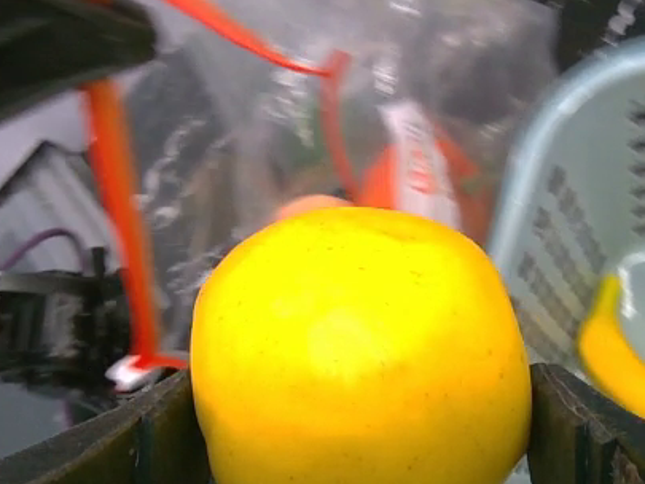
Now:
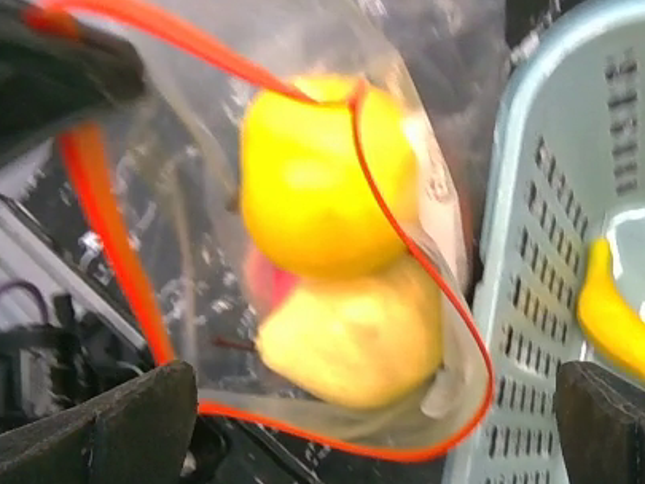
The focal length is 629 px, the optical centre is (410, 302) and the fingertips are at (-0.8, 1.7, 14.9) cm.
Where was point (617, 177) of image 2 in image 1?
[636, 218]
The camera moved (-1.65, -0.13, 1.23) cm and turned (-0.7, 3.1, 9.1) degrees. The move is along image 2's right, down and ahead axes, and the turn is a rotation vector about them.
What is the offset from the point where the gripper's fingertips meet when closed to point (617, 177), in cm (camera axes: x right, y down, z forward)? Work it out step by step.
In image 1: (636, 218)
Lens distortion: small
Corrected for the turn = (636, 218) rotated by (0.7, -3.1, -9.1) degrees = (582, 180)
Parallax in x = 582 - 617 = -35 px
Pixels from centre = 582 - 410 = 172 px
Depth = (focal length * move right - pixels from centre * move ahead) / parallax = (629 * (-1.65) - 172 * 1.23) / (-35) = (-1037.85 - 211.56) / (-35) = -1249.41 / (-35) = 35.7 cm
Right of the camera = (x - centre x) * depth / focal length = (617 - 410) * 35.7 / 629 = 11.7 cm
Down from the camera = (y - centre y) * depth / focal length = (177 - 302) * 35.7 / 629 = -7.1 cm
Offset = (right, down, depth) - fingertips = (11.7, -7.1, 35.7) - (-0.8, 1.7, 14.9) = (12.5, -8.8, 20.8) cm
Between the fingers? no
